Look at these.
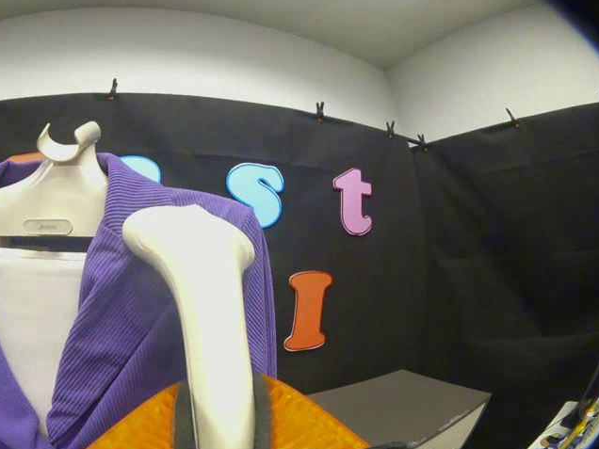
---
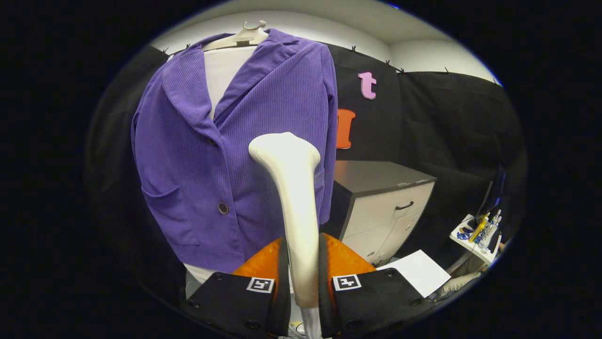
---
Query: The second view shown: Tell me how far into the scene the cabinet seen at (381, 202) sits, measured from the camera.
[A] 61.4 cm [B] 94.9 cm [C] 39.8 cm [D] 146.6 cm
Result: [C]
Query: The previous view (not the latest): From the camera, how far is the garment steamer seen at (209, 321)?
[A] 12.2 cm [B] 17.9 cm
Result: [A]
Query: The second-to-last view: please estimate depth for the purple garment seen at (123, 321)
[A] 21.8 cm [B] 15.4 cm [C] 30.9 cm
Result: [A]
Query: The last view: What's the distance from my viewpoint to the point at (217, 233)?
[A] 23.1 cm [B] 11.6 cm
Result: [A]
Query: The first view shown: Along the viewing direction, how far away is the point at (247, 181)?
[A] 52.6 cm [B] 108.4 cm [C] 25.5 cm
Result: [B]
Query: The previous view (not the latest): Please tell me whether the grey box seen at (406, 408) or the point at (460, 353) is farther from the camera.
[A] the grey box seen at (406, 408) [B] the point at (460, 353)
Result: [B]
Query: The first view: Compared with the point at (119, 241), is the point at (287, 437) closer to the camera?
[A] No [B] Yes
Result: [B]
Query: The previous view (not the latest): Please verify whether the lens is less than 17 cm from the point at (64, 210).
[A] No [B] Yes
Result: [A]
